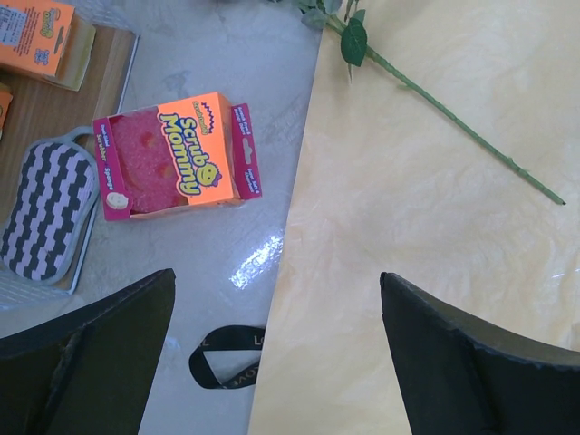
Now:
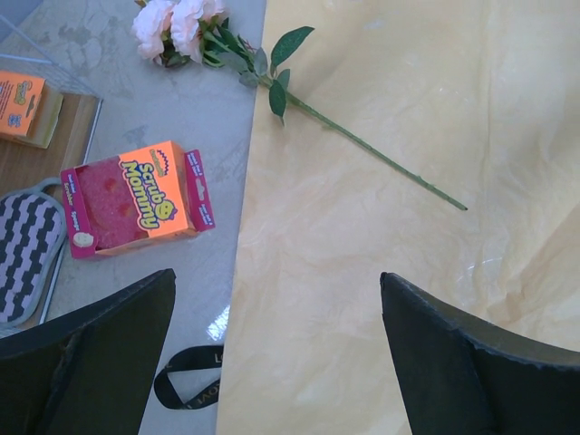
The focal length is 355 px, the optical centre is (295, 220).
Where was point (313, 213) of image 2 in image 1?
[376, 192]
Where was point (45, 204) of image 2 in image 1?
[77, 156]
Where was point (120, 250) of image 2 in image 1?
[156, 215]
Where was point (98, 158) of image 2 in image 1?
[134, 106]
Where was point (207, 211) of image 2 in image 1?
[254, 177]
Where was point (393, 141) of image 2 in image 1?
[484, 112]
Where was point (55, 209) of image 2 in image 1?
[88, 163]
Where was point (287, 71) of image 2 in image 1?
[362, 12]
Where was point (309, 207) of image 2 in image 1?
[373, 184]
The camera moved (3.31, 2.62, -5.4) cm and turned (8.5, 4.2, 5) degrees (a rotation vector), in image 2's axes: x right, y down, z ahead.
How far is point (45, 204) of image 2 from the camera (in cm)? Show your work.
Match in image 1: (77, 156)
Lens distortion: small
Without the rotation = (77, 156) rotated by (-8.5, -4.2, -5) degrees = (40, 228)
Shift in y = 228 - 204 = 24 px
Pixels from centre = 228 - 220 = 8 px
Depth = (focal length * move down - pixels from centre * move ahead) / shift = (355 * 2.62 - 8 * (-5.4)) / 24 = (930.1 - (-43.2)) / 24 = 973.3 / 24 = 40.6 cm
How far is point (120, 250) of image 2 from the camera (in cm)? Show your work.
Match in image 1: (156, 215)
Lens distortion: small
Without the rotation = (156, 215) rotated by (-8.5, -4.2, -5) degrees = (126, 283)
Shift in y = 283 - 250 = 33 px
Pixels from centre = 283 - 220 = 63 px
Depth = (focal length * move down - pixels from centre * move ahead) / shift = (355 * 2.62 - 63 * (-5.4)) / 33 = (930.1 - (-340.2)) / 33 = 1270.3 / 33 = 38.5 cm
